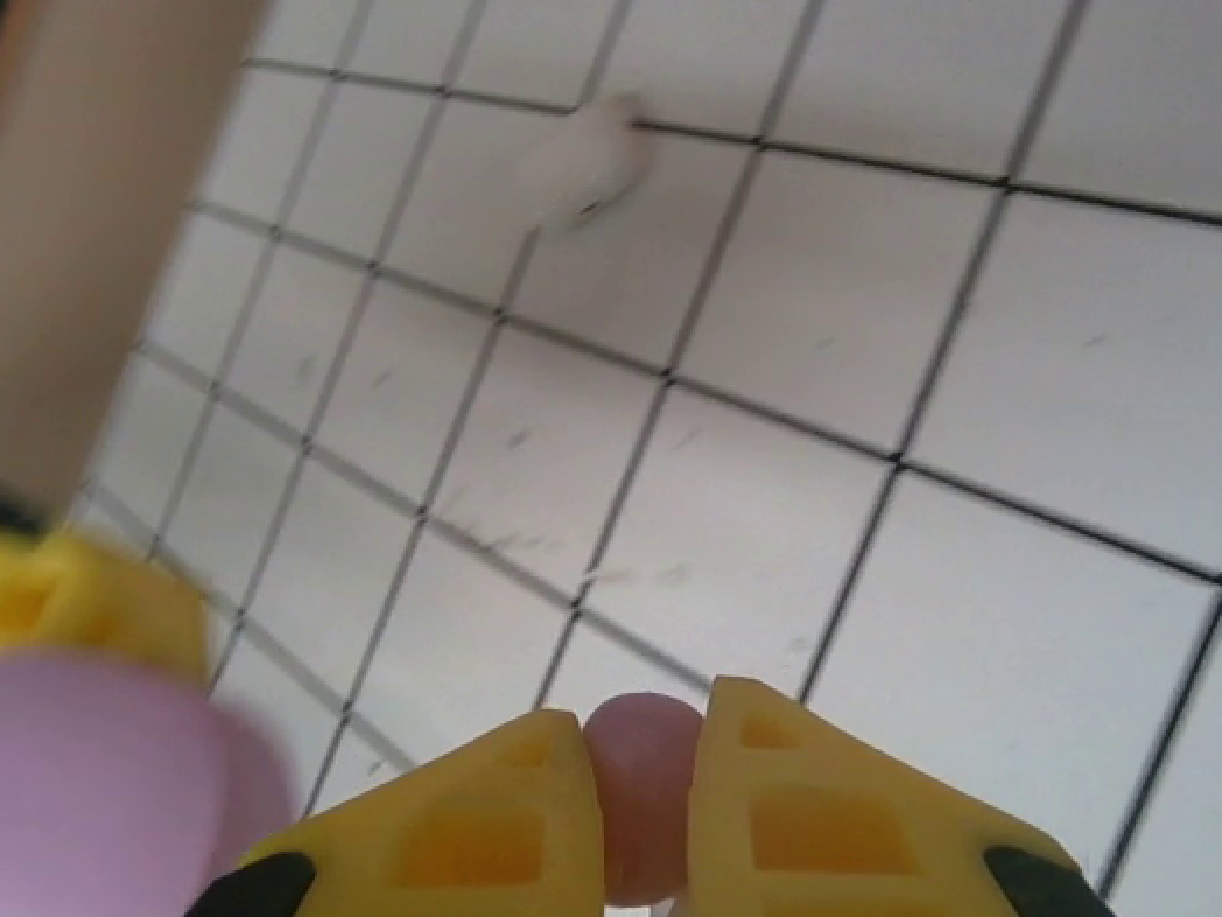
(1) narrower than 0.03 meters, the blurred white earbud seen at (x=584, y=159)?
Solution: no
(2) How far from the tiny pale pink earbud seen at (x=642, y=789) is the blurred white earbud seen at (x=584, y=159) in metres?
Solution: 0.347 meters
